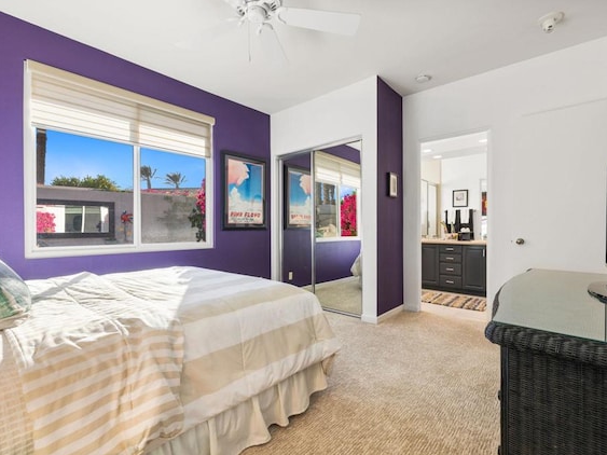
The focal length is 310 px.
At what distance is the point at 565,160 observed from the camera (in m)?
2.71

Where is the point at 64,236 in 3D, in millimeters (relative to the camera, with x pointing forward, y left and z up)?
(2791, 2157, -83)

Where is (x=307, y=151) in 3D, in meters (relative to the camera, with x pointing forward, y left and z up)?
(4.09, -0.06, 1.01)

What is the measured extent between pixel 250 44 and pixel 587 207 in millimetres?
3250

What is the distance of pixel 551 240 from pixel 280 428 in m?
2.80

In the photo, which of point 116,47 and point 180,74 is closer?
point 116,47

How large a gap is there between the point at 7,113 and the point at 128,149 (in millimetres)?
928

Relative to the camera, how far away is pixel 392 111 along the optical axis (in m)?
3.68

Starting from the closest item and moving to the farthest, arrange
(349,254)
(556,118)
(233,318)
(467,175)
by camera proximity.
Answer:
(233,318), (556,118), (349,254), (467,175)

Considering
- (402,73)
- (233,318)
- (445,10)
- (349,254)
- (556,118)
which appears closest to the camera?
(233,318)

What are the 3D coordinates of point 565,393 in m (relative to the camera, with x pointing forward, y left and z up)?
(0.70, -0.60, -0.38)

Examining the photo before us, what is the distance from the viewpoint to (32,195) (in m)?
2.56

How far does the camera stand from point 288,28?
253 cm

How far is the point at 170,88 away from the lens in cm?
342

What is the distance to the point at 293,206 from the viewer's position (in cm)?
450

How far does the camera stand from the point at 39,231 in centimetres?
264

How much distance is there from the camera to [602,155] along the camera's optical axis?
2554 mm

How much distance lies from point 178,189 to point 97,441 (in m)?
3.00

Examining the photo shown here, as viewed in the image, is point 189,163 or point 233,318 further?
point 189,163

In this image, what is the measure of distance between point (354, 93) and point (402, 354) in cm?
280

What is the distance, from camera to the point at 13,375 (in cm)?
90

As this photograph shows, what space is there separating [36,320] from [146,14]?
2.32 metres
